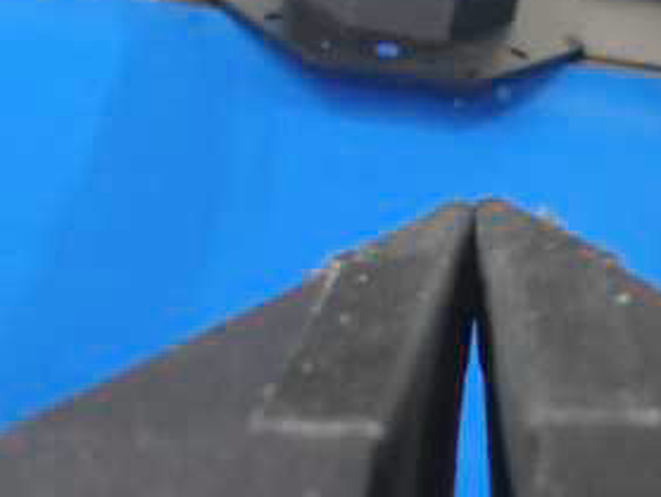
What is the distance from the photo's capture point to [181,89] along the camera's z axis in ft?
2.380

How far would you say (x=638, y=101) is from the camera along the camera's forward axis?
2.553 ft

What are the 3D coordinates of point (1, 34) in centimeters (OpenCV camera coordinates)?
(-15.6, -10.2, 74.8)

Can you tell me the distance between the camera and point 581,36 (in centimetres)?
78.2

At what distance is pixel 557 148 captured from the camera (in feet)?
2.396

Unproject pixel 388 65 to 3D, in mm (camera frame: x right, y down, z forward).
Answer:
(27, -85, 714)

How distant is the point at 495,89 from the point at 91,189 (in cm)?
21.7

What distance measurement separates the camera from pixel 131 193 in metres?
0.651

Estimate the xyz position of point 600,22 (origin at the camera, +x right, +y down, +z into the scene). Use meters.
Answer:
(0.156, -0.131, 0.882)

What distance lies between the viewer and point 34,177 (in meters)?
0.653

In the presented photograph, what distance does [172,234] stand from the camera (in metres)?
0.633

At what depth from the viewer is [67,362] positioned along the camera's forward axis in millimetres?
562

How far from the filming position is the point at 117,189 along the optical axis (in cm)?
65.4
